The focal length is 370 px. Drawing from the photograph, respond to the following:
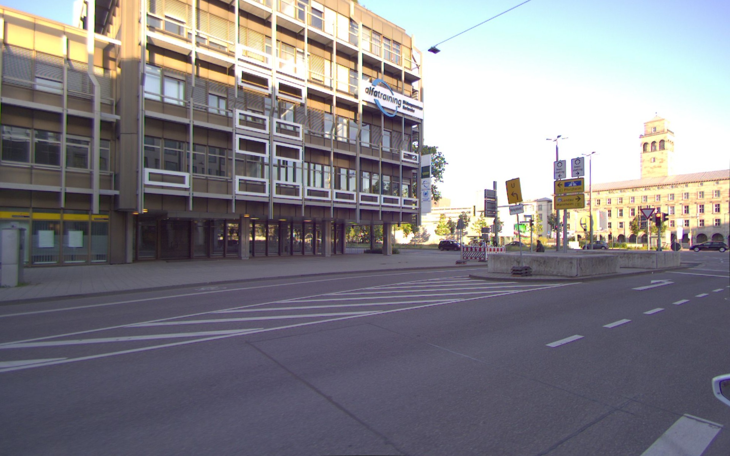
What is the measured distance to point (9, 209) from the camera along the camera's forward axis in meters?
19.2

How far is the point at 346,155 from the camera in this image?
30.5 m

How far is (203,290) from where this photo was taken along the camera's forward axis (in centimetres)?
1076

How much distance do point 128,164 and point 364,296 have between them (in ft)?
59.3

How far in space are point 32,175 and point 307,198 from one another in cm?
1504

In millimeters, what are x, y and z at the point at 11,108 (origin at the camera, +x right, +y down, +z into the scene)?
(-18266, -6015, 19220)

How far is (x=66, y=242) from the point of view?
20798 mm

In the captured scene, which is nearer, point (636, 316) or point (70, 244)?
point (636, 316)

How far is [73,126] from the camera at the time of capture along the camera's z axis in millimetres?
20832

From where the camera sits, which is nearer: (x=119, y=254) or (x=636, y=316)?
(x=636, y=316)

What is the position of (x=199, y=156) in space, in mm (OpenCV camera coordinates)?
(-12139, -5147, 26909)

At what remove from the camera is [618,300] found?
8.70 m

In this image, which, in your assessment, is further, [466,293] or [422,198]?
[422,198]

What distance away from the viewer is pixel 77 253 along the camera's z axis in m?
21.8

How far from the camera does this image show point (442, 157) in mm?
47418

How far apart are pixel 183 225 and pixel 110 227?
10.1m

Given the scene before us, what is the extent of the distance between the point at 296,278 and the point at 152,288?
4838 mm

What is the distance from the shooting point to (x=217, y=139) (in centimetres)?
2363

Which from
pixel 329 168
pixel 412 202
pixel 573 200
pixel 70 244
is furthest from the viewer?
pixel 412 202

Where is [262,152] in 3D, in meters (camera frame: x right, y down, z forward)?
(-6.90, -4.89, 24.47)

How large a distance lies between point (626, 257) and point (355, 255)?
19.0m

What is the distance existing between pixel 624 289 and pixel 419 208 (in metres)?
24.5

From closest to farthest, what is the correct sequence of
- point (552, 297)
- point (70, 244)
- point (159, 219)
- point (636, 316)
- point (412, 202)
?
point (636, 316) → point (552, 297) → point (70, 244) → point (159, 219) → point (412, 202)
